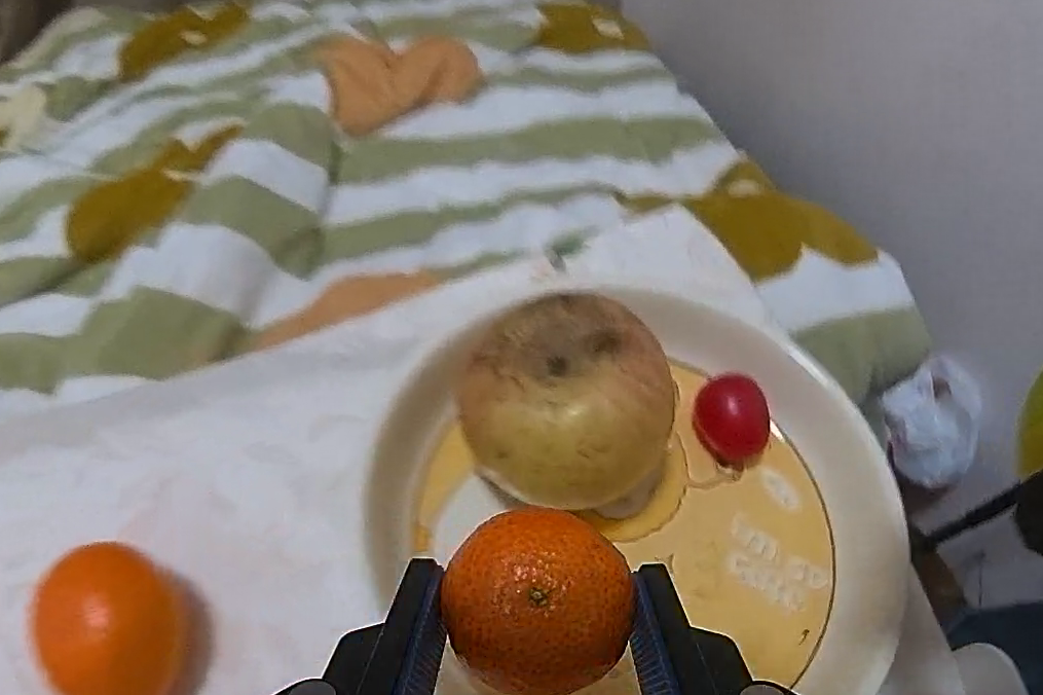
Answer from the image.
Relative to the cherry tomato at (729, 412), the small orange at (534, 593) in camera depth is closer.
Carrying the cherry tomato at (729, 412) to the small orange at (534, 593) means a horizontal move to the left in the frame.
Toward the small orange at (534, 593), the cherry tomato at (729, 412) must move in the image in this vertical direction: down.
